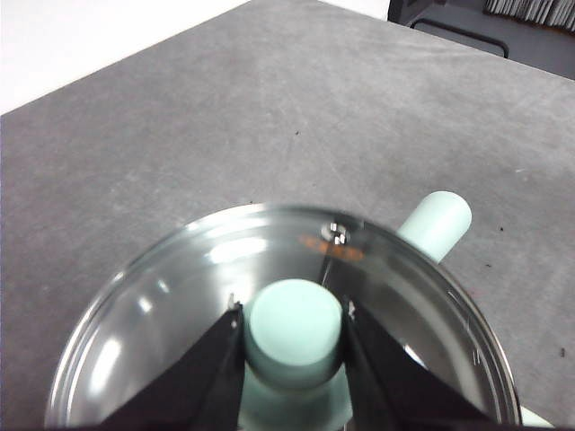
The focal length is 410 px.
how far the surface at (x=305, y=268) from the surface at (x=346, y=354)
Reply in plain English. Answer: Going straight from the surface at (x=305, y=268) to the surface at (x=346, y=354) covers 3 inches.
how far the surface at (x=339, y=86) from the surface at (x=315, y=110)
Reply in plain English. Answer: Going straight from the surface at (x=339, y=86) to the surface at (x=315, y=110) covers 3 inches.
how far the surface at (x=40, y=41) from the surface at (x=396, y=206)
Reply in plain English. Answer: Going straight from the surface at (x=40, y=41) to the surface at (x=396, y=206) covers 17 inches.
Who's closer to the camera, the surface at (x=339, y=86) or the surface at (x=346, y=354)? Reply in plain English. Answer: Comparing the surface at (x=339, y=86) and the surface at (x=346, y=354), the smaller distance from the camera belongs to the surface at (x=346, y=354).
